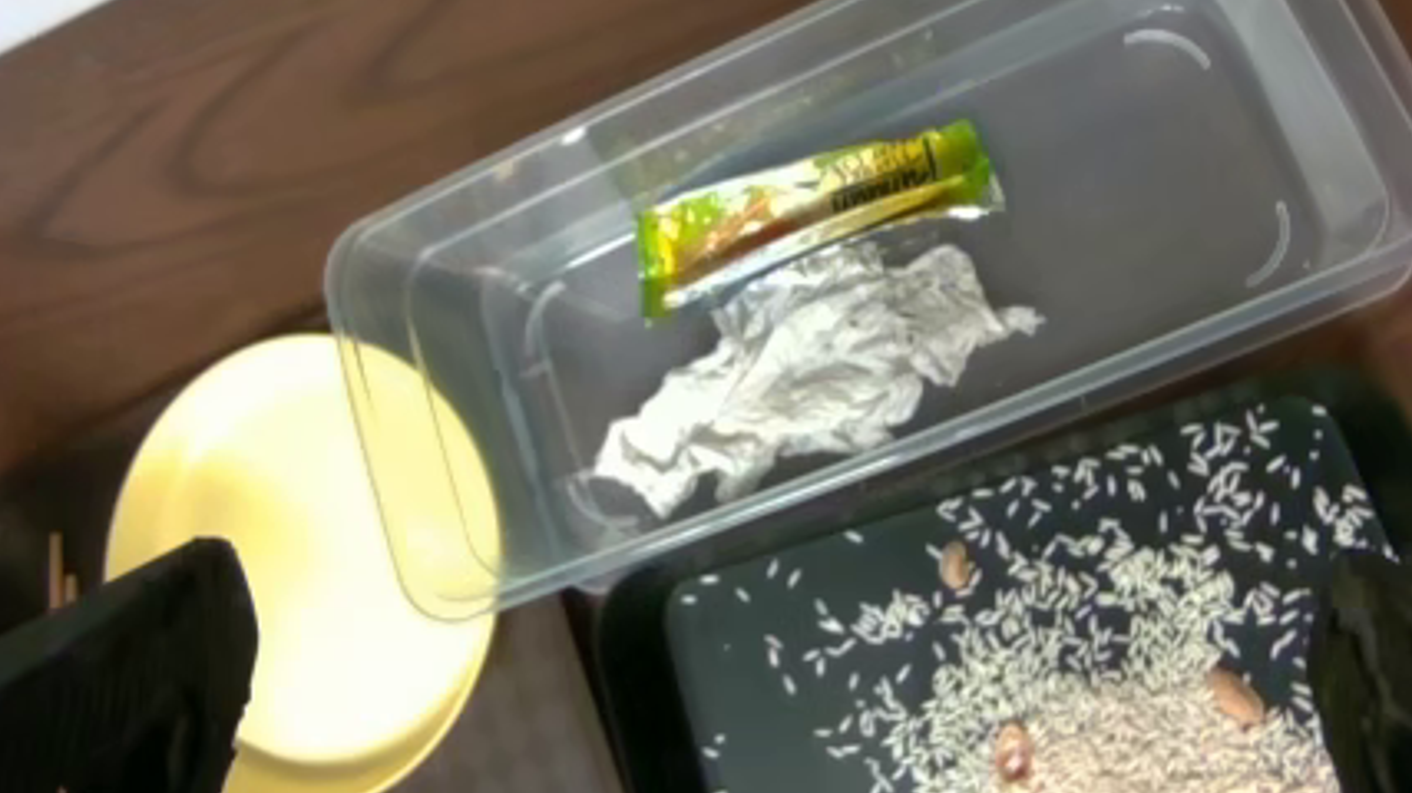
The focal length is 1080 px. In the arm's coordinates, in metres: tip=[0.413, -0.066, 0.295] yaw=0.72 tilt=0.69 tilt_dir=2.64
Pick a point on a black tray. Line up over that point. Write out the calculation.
Black tray: pixel (639, 682)
Going straight down, the gripper lands at: (1006, 519)
Error right in the image: about -0.136 m
Error up in the image: about -0.061 m
Image right, in the arm's axes = (cos(yaw), sin(yaw)) = (cos(0.72), sin(0.72)) = (0.752, 0.659)
Image up, in the arm's axes = (-sin(yaw), cos(yaw)) = (-0.659, 0.752)
Move = error right * image right + error up * image up = -0.136 * (0.752, 0.659) + (-0.061) * (-0.659, 0.752) = (-0.062, -0.135) m
New position = tip + move = (0.413, -0.066) + (-0.062, -0.135) = (0.351, -0.201) m
Length of the move = sqrt((-0.062)^2 + (-0.135)^2) = 0.149 m
Already lined up (within 0.02 m)? 0.149 >= 0.02, so no
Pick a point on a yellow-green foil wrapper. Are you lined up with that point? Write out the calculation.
Yellow-green foil wrapper: pixel (745, 223)
Going straight down, the gripper lands at: (1006, 519)
Error right in the image: about -0.088 m
Error up in the image: about 0.106 m
Image right, in the arm's axes = (cos(yaw), sin(yaw)) = (cos(0.72), sin(0.72)) = (0.752, 0.659)
Image up, in the arm's axes = (-sin(yaw), cos(yaw)) = (-0.659, 0.752)
Move = error right * image right + error up * image up = -0.088 * (0.752, 0.659) + 0.106 * (-0.659, 0.752) = (-0.136, 0.022) m
New position = tip + move = (0.413, -0.066) + (-0.136, 0.022) = (0.277, -0.044) m
Length of the move = sqrt((-0.136)^2 + 0.022^2) = 0.138 m
Lined up (within 0.02 m)? 0.138 >= 0.02, so no
